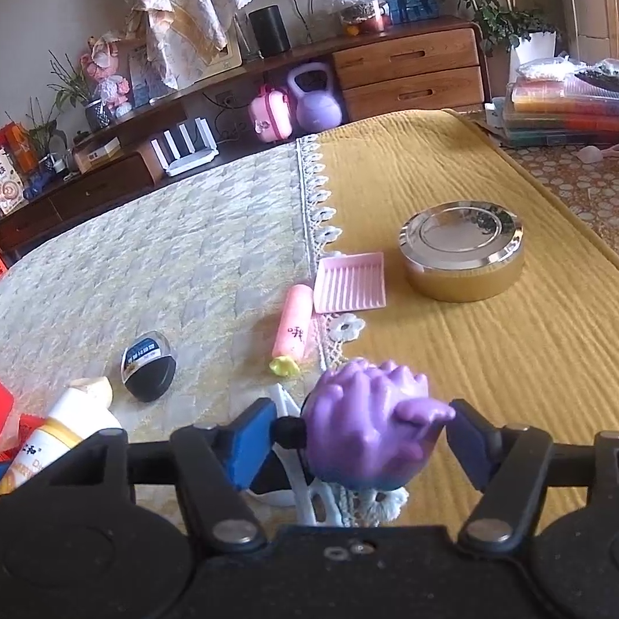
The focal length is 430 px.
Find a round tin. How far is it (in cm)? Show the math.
Position in the image: (461, 249)
Opposite edges: (403, 257), (523, 245)
Size in pixels = √((523 - 403)² + (257 - 245)²) = 121 px
Actual size ≈ 6.8 cm
Depth = focal length × actual size / size in pixels = 430 × 6.8 / 121 = 24.2 cm
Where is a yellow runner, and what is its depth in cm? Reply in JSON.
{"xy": [574, 354], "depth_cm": 19.2}
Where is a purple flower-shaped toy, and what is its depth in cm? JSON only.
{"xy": [374, 424], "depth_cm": 12.3}
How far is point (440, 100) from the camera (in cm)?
139.7
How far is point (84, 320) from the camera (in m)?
0.326
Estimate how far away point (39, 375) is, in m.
0.284
